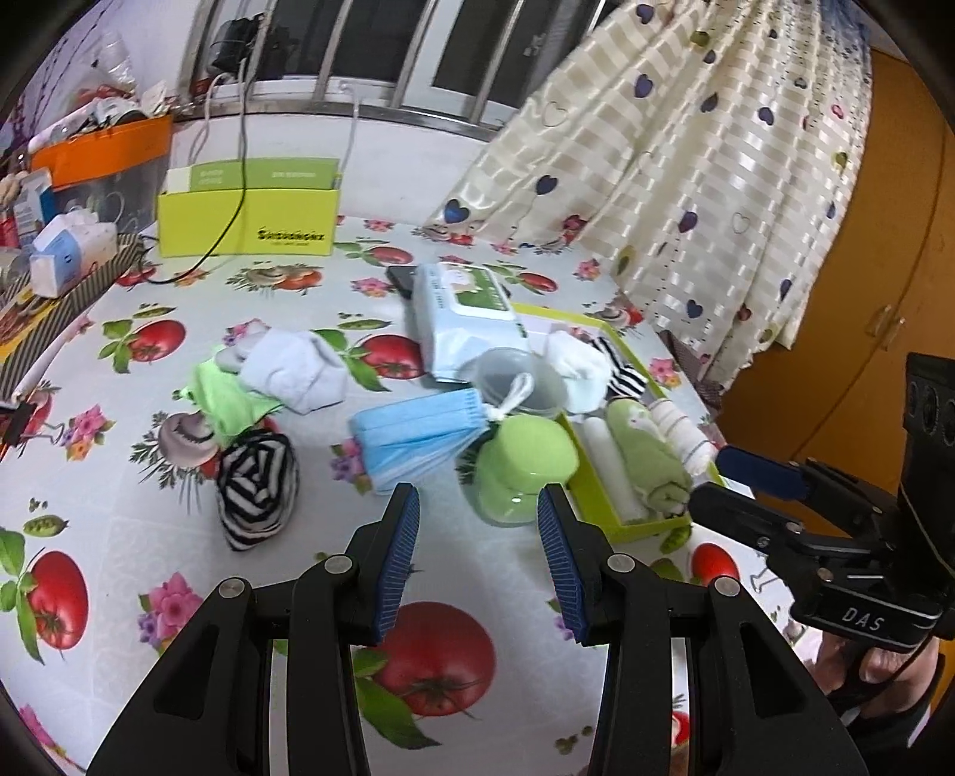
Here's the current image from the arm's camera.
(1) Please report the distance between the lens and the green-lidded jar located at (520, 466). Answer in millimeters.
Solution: The green-lidded jar located at (520, 466) lies at roughly 197 mm from the camera.
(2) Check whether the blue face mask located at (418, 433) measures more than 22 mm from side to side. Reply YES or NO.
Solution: YES
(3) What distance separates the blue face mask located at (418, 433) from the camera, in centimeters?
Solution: The camera sees the blue face mask located at (418, 433) at a depth of 21.4 cm.
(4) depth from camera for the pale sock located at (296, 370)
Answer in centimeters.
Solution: The range from the camera to the pale sock located at (296, 370) is 23.4 cm.
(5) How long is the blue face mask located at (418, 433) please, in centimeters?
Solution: From one end to the other, the blue face mask located at (418, 433) is roughly 8.7 cm.
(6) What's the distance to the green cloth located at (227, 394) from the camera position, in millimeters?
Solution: The estimated depth of the green cloth located at (227, 394) from the camera is 208 mm.
